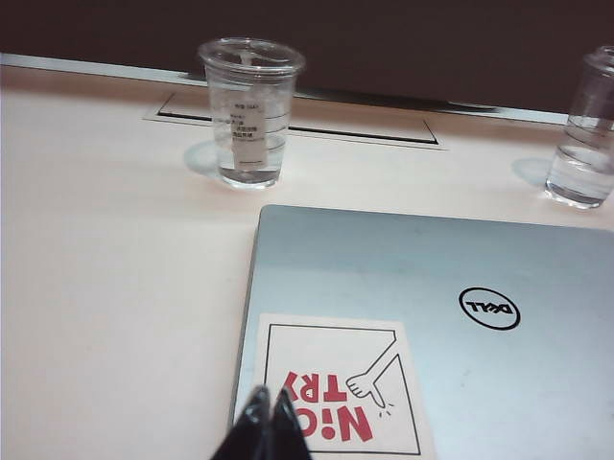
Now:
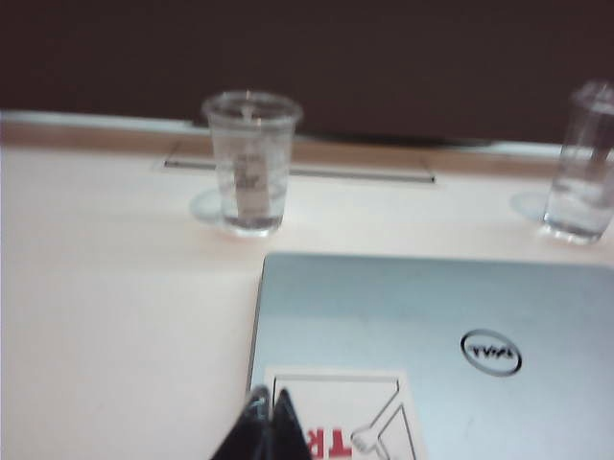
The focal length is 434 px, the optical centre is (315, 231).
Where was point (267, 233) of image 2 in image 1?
[264, 186]
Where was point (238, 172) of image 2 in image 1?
[235, 122]
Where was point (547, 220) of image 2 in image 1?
[549, 186]
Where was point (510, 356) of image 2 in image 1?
[509, 312]
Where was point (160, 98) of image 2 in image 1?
[155, 45]
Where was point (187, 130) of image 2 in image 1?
[182, 81]
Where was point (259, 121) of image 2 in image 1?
[259, 69]
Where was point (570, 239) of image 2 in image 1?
[571, 204]
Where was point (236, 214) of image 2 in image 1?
[232, 165]
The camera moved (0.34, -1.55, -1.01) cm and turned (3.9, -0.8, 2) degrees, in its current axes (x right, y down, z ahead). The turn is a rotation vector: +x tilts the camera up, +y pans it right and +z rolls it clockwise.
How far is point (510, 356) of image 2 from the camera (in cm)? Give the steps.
In image 1: (509, 312)
Lens distortion: small
Corrected for the turn = (509, 312) rotated by (-3.9, 0.8, -2) degrees = (523, 337)
Shift in y = 337 - 356 = -19 px
Pixels from centre = 337 - 231 = 106 px
Depth = (focal length * move down - pixels from centre * move ahead) / shift = (434 * (-1.55) - 106 * (-1.01)) / (-19) = (-672.7 - (-107.06)) / (-19) = -565.64 / (-19) = 29.8 cm
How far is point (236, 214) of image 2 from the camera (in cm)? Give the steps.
In image 1: (232, 165)
Lens distortion: small
Corrected for the turn = (232, 165) rotated by (-3.9, 0.8, -2) degrees = (237, 198)
Shift in y = 198 - 214 = -16 px
Pixels from centre = 198 - 231 = -33 px
Depth = (focal length * move down - pixels from centre * move ahead) / shift = (434 * (-1.55) - (-33) * (-1.01)) / (-16) = (-672.7 - 33.33) / (-16) = -706.03 / (-16) = 44.1 cm
